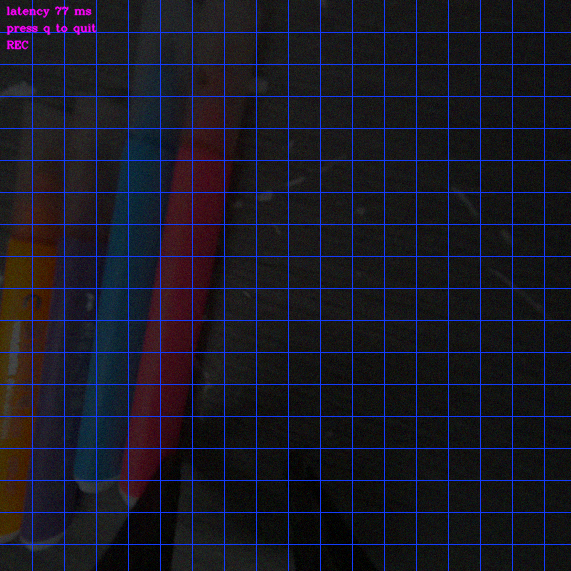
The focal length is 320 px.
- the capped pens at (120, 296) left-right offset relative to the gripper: left 32 millimeters
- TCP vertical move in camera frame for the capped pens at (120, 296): up
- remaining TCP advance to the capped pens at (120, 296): 18 millimeters
